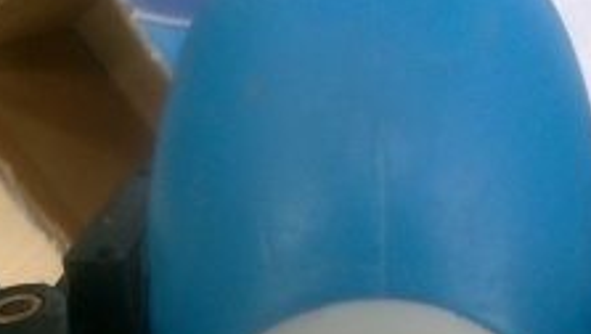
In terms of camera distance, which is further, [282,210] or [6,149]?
[6,149]

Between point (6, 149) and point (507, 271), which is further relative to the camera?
point (6, 149)

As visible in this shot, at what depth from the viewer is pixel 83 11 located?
0.380 m

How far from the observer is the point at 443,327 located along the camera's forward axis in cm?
6.1

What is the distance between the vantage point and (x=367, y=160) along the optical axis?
69 millimetres

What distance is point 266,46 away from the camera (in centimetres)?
7.6

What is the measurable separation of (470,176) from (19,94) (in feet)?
0.938

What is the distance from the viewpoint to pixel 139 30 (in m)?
0.228

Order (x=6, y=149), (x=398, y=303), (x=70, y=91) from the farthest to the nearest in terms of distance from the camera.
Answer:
1. (x=70, y=91)
2. (x=6, y=149)
3. (x=398, y=303)

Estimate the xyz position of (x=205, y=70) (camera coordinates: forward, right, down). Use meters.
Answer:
(0.079, -0.012, -0.013)

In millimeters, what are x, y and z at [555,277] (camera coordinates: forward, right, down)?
(70, 32, 13)

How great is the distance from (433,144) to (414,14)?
18mm

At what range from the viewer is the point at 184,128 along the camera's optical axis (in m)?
0.078

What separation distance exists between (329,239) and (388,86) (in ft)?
0.067

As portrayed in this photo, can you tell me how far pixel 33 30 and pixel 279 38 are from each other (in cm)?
29.8

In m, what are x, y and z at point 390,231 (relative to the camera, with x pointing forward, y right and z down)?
(0.066, 0.011, 0.007)

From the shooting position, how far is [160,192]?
78mm

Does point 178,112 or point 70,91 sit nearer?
point 178,112

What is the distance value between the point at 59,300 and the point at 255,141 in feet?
0.106

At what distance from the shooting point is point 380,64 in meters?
0.073

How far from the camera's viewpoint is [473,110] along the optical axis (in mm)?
71

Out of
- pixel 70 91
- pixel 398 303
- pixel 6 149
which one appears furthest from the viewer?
pixel 70 91
